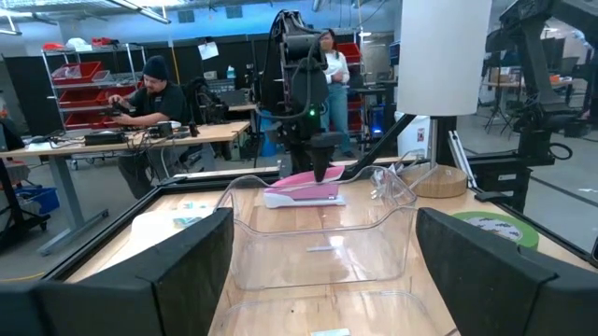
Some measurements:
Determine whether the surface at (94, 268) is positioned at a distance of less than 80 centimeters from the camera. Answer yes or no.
Yes.
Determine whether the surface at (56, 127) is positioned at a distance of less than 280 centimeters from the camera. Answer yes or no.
No.
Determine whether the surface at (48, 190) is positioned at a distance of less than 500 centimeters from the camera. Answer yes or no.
Yes.
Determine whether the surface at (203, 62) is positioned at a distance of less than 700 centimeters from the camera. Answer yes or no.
Yes.
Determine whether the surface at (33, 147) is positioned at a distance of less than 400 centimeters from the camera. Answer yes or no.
Yes.
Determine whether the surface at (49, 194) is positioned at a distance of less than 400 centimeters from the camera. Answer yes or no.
Yes.
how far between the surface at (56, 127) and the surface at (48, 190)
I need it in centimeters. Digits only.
182
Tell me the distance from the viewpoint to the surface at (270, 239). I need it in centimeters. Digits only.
52
